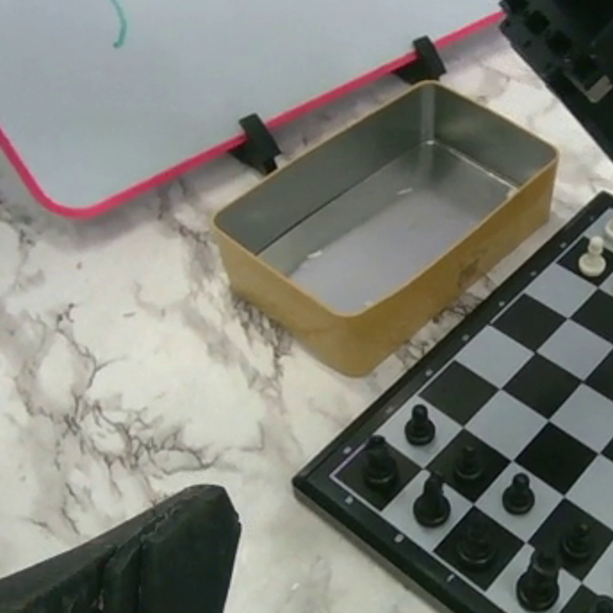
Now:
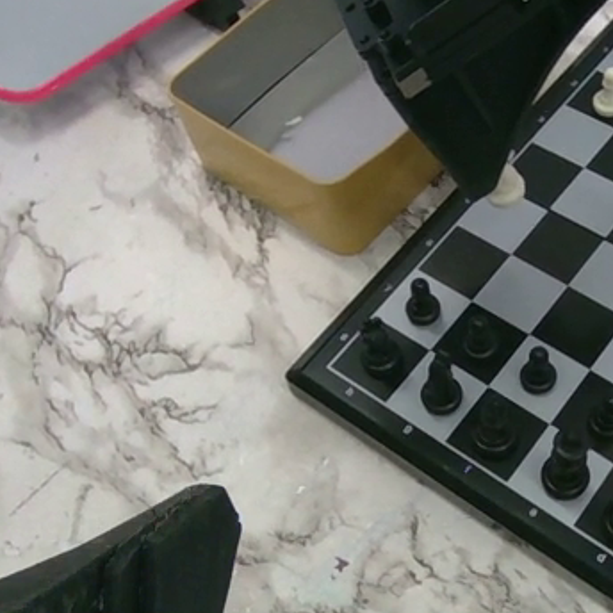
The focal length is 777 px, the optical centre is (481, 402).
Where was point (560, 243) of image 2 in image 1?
[544, 382]
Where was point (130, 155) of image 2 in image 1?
[165, 271]
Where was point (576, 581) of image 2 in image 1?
out of view
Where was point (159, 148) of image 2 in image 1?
[192, 267]
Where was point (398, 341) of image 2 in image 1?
[396, 458]
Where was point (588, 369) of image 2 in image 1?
[563, 496]
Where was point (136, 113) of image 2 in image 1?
[173, 234]
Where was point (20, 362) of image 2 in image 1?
[45, 449]
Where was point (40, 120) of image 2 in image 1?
[86, 232]
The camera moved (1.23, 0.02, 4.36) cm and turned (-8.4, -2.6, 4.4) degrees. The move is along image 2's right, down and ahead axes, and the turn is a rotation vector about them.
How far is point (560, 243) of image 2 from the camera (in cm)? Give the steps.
In image 1: (544, 382)
Lens distortion: small
Corrected for the turn = (544, 382) rotated by (8.4, 2.6, -4.4) degrees = (575, 260)
Disparity in y = 260 - 243 = 17 px
Pixels from centre = 260 - 402 = -142 px
Depth = (focal length · move down - pixels from centre · move ahead) / disparity = (777 · 0.02 - (-142) · 4.36) / 17 = (15.54 - (-619.12)) / 17 = 634.66 / 17 = 37.3 cm
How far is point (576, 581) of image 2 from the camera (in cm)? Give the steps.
In image 1: out of view, so can't triangulate
Estimated depth ≈ 31.4 cm
